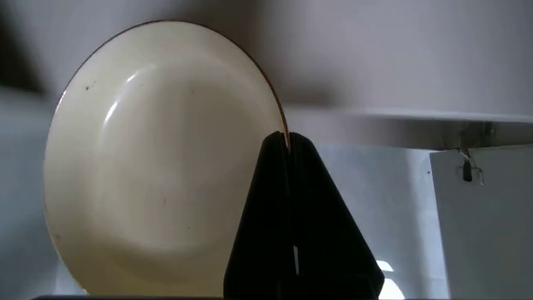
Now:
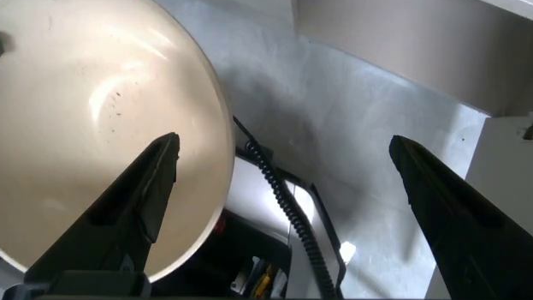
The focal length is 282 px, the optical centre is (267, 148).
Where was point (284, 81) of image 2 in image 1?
hidden
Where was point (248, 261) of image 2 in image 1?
out of view
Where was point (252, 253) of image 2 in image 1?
out of view
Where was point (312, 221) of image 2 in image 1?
out of view
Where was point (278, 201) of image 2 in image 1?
out of view
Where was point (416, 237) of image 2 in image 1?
out of view
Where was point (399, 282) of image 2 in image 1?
out of view
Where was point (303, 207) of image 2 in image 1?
out of view
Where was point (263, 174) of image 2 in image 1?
out of view
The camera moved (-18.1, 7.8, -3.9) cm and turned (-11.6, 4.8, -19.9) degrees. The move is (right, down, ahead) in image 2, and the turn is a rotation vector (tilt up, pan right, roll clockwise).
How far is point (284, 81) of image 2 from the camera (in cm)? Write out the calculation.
In image 1: hidden, so can't triangulate
Depth ≈ 65.4 cm
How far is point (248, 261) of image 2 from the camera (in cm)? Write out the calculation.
In image 1: out of view, so can't triangulate
Depth ≈ 52.0 cm
